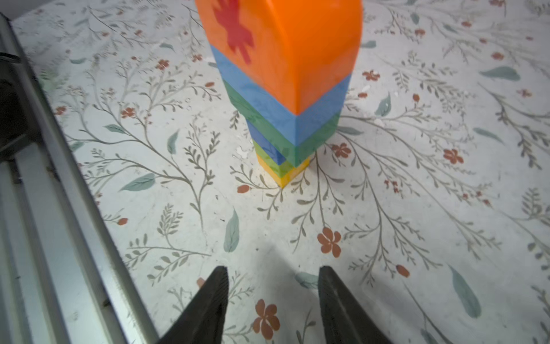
Prompt: Compute the depth of pixel (103, 288) in camera coordinates.
a. 14.3 centimetres
b. 6.6 centimetres
c. 3.0 centimetres
d. 31.0 centimetres
Response: a

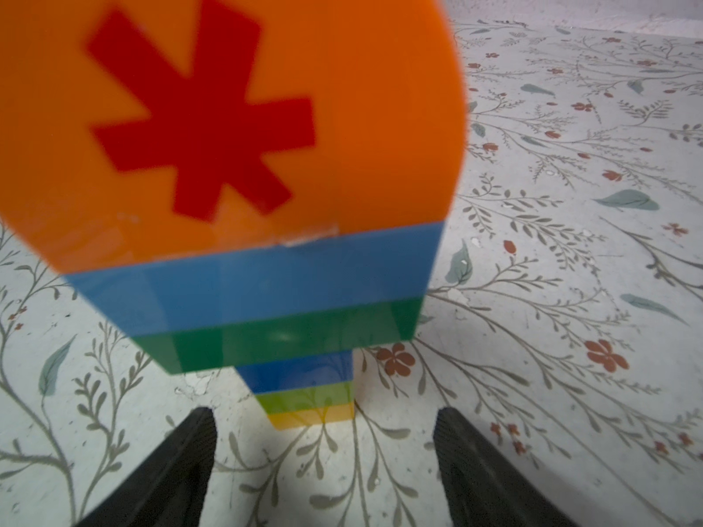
Prompt: Compute the depth of pixel (575, 455) in camera coordinates.
a. 8.0 centimetres
b. 11.5 centimetres
Response: b

